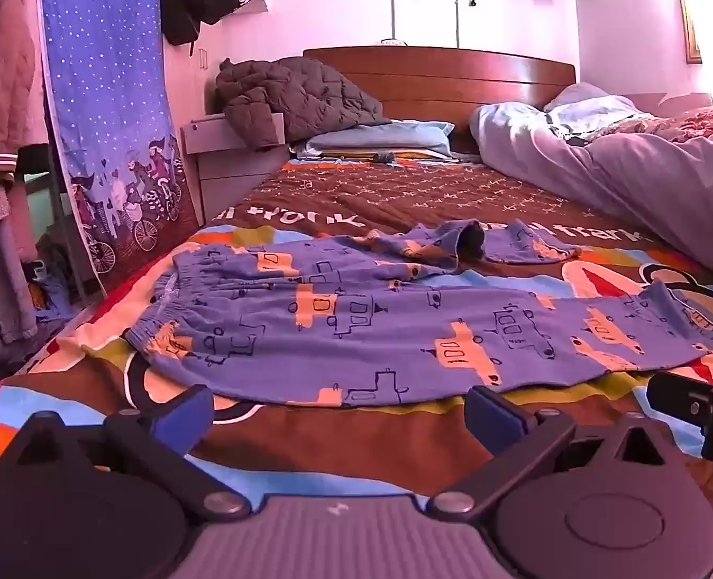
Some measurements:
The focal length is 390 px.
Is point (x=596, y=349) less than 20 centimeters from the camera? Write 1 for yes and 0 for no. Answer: 0
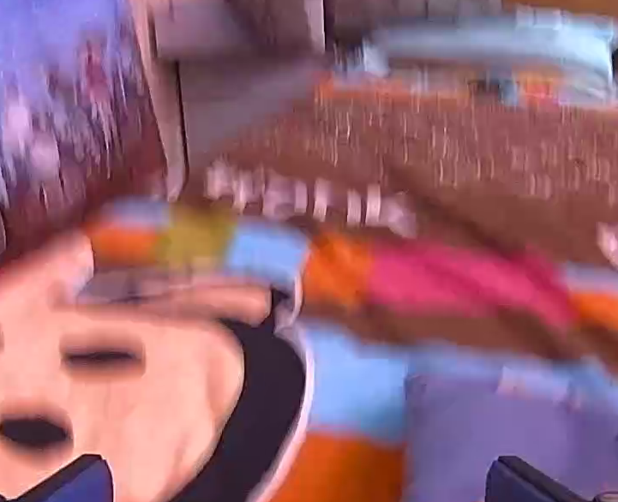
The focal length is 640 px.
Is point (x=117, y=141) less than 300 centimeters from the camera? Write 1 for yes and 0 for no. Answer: 1
